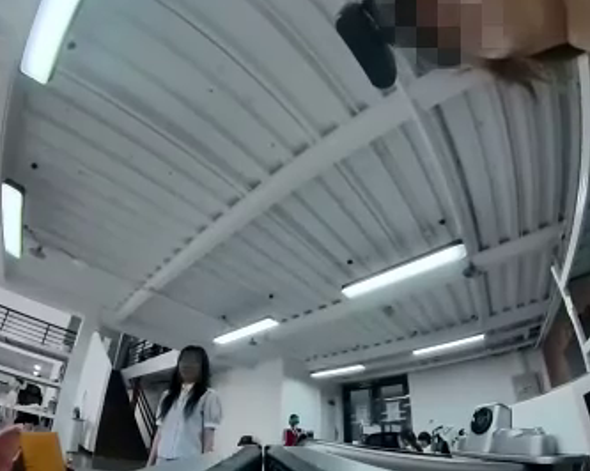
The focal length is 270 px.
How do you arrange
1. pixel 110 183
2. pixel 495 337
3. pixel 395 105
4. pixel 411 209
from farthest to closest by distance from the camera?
pixel 495 337 → pixel 411 209 → pixel 110 183 → pixel 395 105

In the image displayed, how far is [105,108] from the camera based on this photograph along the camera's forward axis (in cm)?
161.9

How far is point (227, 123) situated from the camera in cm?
183.4

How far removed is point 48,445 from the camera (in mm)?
1111

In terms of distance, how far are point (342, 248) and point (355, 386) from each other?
4.547m

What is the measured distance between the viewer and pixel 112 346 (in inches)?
236.62

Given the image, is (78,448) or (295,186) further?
(78,448)

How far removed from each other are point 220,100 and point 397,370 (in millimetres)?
5973

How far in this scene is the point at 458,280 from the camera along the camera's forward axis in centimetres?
323.1

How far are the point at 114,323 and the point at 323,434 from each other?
4815mm

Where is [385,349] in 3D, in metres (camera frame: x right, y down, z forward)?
(1.796, 2.103, 4.724)

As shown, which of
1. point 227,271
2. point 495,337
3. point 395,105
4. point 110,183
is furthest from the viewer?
point 495,337

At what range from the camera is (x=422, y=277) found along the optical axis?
10.233ft

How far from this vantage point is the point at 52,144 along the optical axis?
169.9 centimetres

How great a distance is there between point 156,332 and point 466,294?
513.5cm

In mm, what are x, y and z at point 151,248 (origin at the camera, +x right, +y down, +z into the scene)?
(-1560, 82, 2719)

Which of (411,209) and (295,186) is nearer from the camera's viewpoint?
(295,186)

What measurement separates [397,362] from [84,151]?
19.837 ft

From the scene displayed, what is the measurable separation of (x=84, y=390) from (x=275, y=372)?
192.22 inches

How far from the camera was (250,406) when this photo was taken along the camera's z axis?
186.93 inches

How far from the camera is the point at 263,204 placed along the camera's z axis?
7.133 feet

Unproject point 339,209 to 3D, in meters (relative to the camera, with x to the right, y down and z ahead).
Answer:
(0.388, -0.231, 2.433)

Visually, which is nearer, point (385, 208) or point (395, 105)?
point (395, 105)
